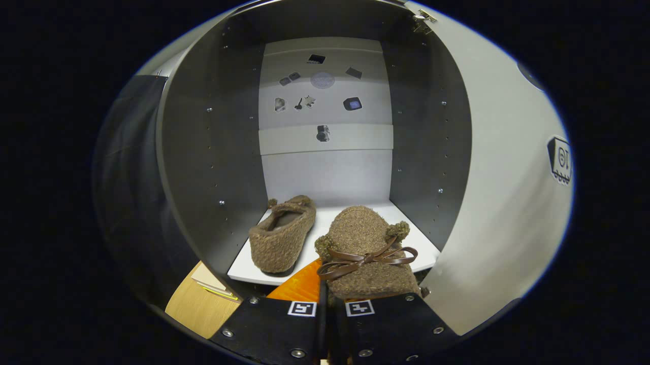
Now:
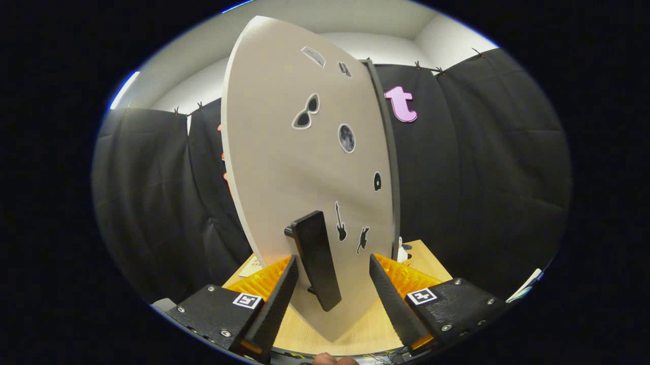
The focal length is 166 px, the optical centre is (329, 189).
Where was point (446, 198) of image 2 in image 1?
hidden
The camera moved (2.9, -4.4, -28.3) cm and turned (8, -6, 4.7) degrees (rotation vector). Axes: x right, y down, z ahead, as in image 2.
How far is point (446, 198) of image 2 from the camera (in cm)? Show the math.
Same point in image 1: hidden, so can't triangulate
Depth by eye ≈ 84.9 cm
